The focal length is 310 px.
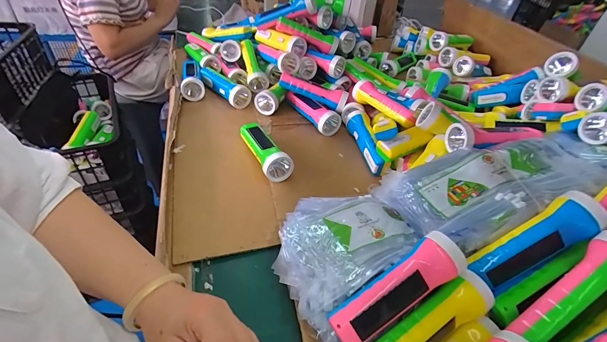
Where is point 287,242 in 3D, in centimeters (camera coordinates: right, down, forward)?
(-2.2, 9.9, 43.1)

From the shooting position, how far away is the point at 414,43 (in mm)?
989

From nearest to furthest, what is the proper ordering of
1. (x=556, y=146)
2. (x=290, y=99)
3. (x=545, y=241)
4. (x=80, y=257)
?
1. (x=80, y=257)
2. (x=545, y=241)
3. (x=556, y=146)
4. (x=290, y=99)

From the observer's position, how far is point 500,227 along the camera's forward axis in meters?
0.384

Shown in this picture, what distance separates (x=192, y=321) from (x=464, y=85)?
79.0 cm

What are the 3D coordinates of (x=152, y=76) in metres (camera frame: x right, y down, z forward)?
(-0.557, -0.346, 1.144)

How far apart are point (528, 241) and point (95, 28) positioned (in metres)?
1.143

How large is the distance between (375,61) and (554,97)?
0.452 meters

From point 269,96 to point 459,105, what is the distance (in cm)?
46.2

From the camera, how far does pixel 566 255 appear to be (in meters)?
0.355

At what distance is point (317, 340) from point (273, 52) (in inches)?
26.30

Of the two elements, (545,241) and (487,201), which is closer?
(545,241)

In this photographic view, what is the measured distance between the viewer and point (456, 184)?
1.463 feet

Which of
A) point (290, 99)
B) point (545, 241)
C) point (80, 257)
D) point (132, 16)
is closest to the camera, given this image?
point (80, 257)

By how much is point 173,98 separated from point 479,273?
68.2 cm

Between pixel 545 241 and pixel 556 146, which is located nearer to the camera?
pixel 545 241

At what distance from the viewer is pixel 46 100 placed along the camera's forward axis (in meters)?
0.939

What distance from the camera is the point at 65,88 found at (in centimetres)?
95.2

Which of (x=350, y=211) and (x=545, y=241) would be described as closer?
(x=545, y=241)

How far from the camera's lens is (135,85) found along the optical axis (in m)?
1.147

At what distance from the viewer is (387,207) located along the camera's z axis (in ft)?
1.523

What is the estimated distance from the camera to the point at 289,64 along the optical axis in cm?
75.4

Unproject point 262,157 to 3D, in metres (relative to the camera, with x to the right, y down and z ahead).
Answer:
(-0.077, -0.026, 0.581)
